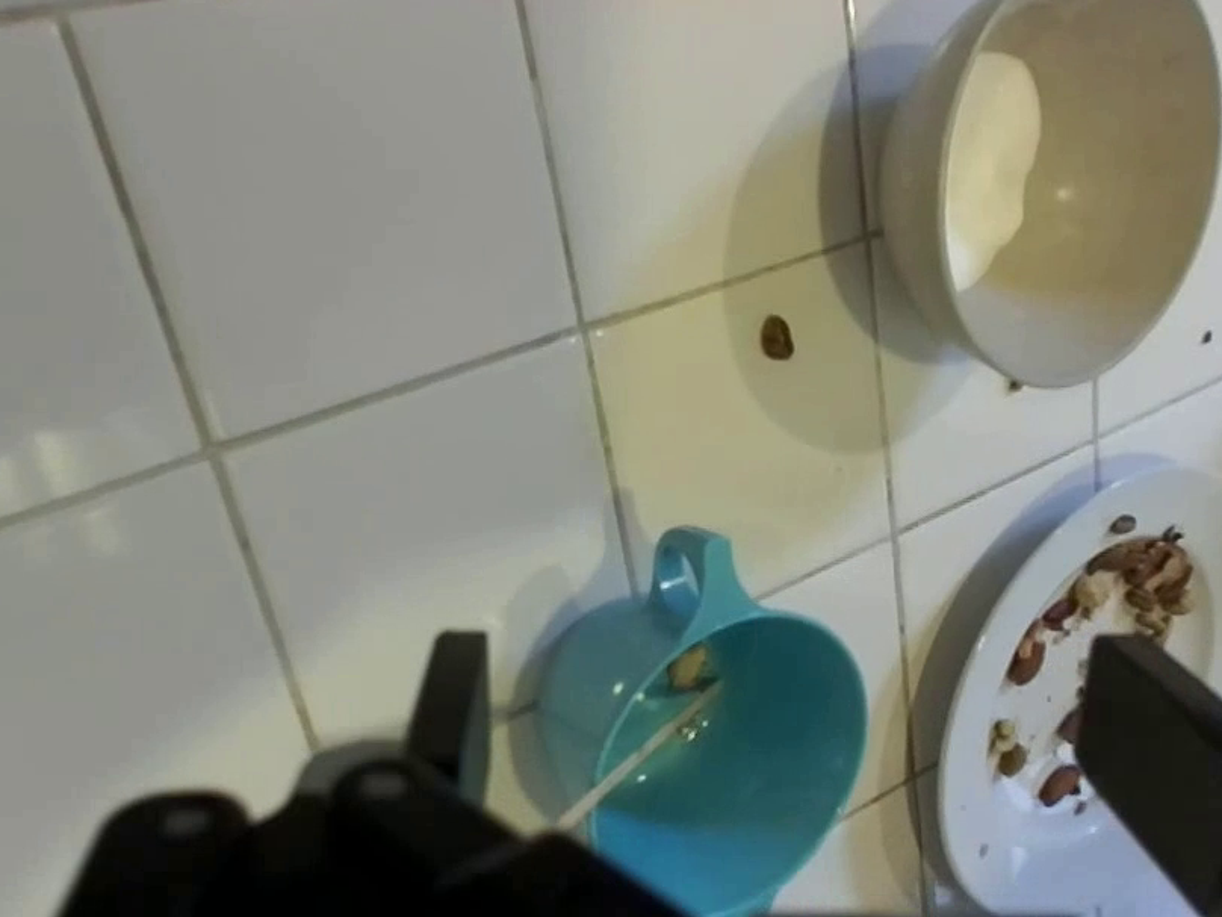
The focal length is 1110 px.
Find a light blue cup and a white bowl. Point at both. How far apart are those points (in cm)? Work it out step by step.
Light blue cup: at (717, 819), depth ≈ 35.8 cm
White bowl: at (1066, 304), depth ≈ 36.8 cm
Gap in the image plane ≈ 20.5 cm
Depth gap = 36.8 - 35.8 = 1.0 cm
Straight-line distance = √(gap in the image plane² + depth gap²) = √(20.5² + 1.0²) = 20.5 cm
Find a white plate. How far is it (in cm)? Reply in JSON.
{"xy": [1039, 860], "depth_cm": 49.2}
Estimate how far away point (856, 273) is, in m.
0.370
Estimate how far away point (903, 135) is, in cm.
32.7
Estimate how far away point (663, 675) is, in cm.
36.6
